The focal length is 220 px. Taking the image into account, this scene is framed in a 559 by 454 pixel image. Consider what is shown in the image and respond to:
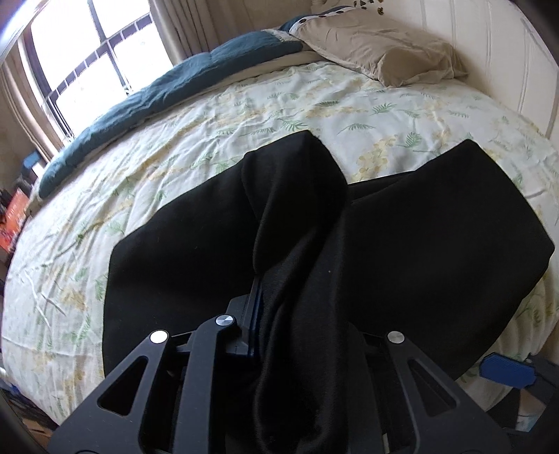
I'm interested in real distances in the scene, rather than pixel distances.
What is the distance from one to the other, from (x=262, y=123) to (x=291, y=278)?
313 millimetres

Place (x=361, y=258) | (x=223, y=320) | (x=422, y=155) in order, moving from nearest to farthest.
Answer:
1. (x=223, y=320)
2. (x=361, y=258)
3. (x=422, y=155)

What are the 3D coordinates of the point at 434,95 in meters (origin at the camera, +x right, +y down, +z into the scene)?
(0.325, -0.273, 0.297)

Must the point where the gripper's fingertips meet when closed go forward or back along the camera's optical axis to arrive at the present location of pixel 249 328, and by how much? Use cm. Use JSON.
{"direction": "back", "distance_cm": 5.5}

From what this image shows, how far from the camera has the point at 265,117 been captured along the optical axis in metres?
0.35

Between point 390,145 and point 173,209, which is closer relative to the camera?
point 173,209

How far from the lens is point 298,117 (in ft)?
1.05

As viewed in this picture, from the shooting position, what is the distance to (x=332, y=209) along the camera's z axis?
104mm

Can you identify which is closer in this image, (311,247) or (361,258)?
(311,247)

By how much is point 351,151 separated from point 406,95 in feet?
0.79

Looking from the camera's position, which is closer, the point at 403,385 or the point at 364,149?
the point at 403,385

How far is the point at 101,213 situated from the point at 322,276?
1.315ft

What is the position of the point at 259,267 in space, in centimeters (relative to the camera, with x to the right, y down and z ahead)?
(-1.0, 2.1, 10.6)

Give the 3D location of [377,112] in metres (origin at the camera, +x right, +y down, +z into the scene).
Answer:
(0.159, -0.184, 0.286)

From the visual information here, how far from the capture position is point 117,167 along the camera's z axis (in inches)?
15.83

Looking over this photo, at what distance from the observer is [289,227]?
0.334 feet

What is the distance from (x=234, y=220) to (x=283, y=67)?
0.65 m

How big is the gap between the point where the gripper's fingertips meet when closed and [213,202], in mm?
66

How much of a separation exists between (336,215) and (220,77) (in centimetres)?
66.7

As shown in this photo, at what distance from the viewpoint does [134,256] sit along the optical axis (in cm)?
14.1

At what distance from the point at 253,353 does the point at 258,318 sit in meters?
0.02

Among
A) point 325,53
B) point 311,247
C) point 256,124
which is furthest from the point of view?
point 325,53

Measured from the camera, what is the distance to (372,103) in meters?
0.30

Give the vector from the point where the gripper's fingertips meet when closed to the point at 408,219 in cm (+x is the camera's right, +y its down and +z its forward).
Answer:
(9.5, -3.9, 0.6)

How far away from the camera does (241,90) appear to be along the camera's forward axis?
489mm

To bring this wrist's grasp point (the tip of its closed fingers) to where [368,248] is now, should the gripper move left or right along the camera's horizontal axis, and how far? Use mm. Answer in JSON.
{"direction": "right", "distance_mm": 59}

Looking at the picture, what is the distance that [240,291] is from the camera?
0.13 meters
